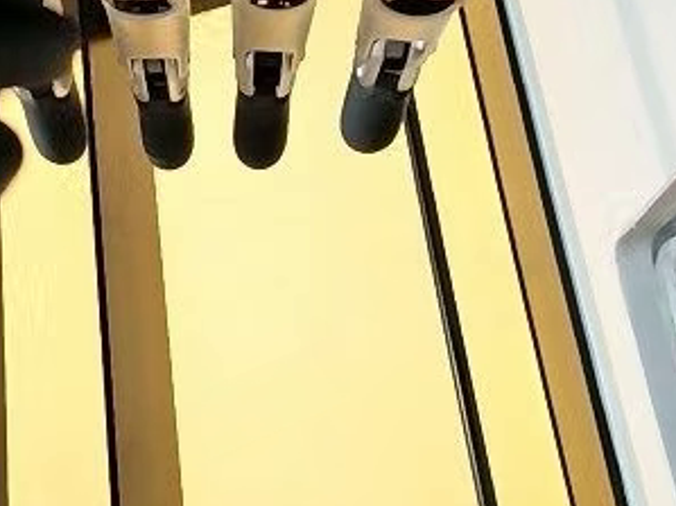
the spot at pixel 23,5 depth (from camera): 60mm
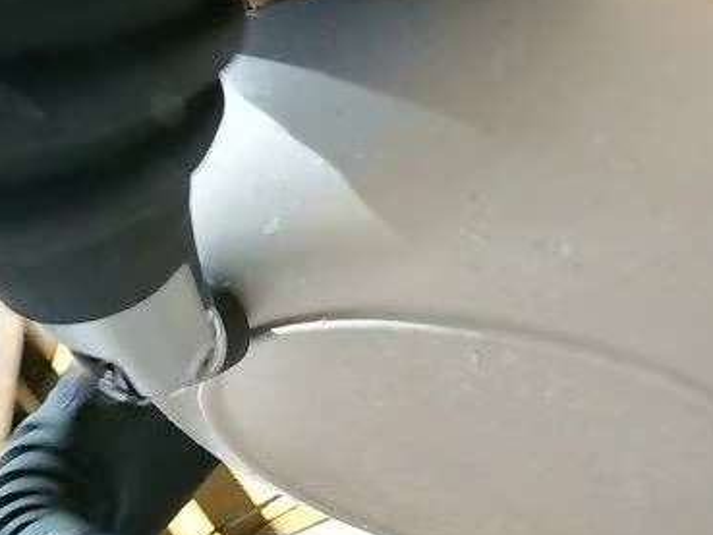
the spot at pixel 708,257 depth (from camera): 93mm
